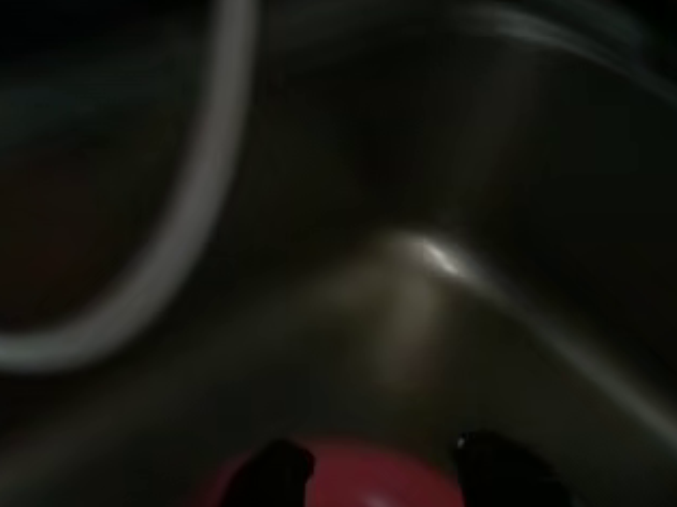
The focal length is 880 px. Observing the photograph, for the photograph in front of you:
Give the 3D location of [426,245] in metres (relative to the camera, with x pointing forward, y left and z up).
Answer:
(0.595, -0.059, 0.004)

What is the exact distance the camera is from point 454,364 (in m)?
0.558

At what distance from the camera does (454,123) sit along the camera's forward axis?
54.8 centimetres

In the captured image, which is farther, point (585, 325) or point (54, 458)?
point (585, 325)

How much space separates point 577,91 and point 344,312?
0.192 metres

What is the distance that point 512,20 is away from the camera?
0.532 m

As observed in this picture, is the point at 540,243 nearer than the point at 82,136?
No

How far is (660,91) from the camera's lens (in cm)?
51.1

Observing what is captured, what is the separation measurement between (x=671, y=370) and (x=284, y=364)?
243 millimetres

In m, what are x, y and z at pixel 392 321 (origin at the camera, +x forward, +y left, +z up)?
(0.568, -0.034, -0.044)

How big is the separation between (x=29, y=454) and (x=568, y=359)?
1.129 ft

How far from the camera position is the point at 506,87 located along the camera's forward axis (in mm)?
540

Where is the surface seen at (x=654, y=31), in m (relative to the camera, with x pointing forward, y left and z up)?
(0.516, -0.178, 0.125)

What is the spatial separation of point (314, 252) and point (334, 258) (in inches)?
0.81

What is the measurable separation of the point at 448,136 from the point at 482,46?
0.057 meters

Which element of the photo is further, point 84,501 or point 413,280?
point 413,280

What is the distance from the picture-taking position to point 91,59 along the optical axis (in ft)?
1.229

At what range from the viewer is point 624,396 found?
56.2cm

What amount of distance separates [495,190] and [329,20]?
6.77 inches

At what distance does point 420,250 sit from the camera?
59.5 centimetres

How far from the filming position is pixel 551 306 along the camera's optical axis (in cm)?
58.5
